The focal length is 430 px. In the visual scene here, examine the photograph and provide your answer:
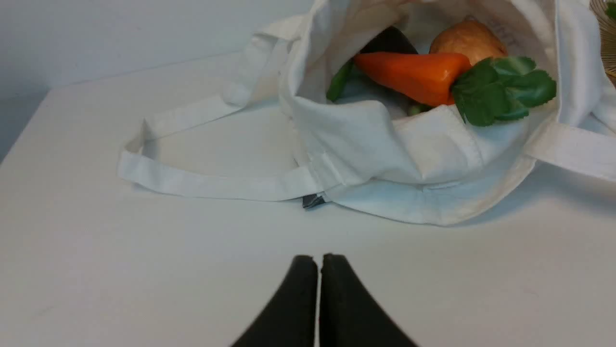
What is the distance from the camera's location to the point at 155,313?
0.28 m

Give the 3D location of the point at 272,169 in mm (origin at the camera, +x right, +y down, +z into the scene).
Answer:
(-32, -8, 366)

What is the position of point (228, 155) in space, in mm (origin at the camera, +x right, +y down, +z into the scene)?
(-73, -21, 388)

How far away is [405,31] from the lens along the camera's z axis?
1.336 ft

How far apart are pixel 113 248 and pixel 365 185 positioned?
19.1cm

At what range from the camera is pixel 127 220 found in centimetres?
34.3

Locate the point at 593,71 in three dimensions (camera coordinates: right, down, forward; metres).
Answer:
(0.188, -0.071, 0.290)

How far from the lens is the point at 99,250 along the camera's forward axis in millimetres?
322

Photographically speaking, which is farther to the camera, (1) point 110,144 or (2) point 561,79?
(1) point 110,144

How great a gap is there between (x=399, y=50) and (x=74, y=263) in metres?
0.31

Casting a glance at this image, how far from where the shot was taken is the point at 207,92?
0.48 meters

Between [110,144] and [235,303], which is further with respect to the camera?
[110,144]

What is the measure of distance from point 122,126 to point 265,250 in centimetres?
24.1

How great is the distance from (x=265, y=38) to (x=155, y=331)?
0.24 metres

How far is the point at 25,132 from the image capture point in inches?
18.35

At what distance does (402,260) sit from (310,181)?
8.5 centimetres

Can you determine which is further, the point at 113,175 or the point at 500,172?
the point at 113,175

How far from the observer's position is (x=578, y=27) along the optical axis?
281mm

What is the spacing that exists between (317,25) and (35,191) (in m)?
0.29

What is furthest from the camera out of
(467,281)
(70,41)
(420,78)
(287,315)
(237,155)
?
(70,41)

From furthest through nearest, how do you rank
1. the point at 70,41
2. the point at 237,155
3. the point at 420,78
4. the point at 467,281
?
the point at 70,41
the point at 237,155
the point at 420,78
the point at 467,281

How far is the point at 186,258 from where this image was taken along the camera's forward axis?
1.003 ft

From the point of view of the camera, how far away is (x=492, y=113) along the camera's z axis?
275 millimetres
